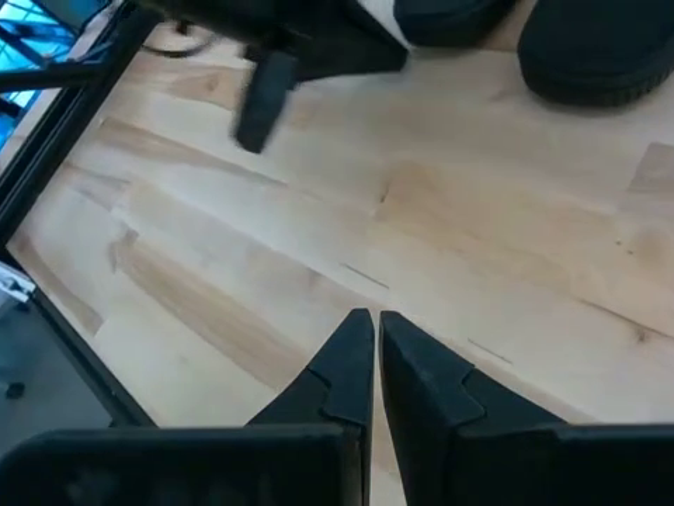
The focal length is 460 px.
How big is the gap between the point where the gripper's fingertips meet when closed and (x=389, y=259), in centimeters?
16.6

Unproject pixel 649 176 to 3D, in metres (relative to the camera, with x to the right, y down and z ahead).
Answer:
(0.152, -0.037, 0.219)

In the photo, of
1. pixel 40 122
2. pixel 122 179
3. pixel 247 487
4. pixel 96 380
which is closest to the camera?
pixel 247 487

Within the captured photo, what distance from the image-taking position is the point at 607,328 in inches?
7.97

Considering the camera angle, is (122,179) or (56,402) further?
(122,179)

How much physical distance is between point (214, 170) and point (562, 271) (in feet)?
0.934

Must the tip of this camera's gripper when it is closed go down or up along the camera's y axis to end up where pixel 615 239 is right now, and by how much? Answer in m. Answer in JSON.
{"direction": "up", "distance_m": 0.025}

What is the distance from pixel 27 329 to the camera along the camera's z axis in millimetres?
441

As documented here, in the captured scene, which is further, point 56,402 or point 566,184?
point 56,402

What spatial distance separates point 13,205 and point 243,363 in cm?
41.7

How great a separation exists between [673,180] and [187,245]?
32.2 cm

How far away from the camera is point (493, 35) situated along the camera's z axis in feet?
0.975

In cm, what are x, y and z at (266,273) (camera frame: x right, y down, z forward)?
(-4.9, 1.4, 31.7)

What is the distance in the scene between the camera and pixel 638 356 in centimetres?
19.3

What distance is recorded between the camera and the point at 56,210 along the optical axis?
508 millimetres

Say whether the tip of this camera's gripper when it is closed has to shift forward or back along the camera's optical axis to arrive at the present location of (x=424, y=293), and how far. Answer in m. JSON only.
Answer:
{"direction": "forward", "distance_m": 0.144}

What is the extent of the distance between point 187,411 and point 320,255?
136 mm

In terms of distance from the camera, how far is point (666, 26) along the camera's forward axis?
8.73 inches

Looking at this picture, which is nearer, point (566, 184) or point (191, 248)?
point (566, 184)

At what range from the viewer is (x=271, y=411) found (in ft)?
0.208

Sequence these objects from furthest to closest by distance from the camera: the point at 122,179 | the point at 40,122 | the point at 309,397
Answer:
the point at 40,122, the point at 122,179, the point at 309,397

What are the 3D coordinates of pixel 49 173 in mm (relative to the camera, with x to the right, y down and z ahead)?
(-342, -95, 546)

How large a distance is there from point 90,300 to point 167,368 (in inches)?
5.24

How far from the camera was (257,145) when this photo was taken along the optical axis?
267mm

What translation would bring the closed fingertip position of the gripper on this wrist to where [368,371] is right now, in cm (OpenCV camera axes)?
(-0.7, 0.1, -3.4)

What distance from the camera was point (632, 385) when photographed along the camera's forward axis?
0.190 metres

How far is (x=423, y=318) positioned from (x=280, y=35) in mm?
177
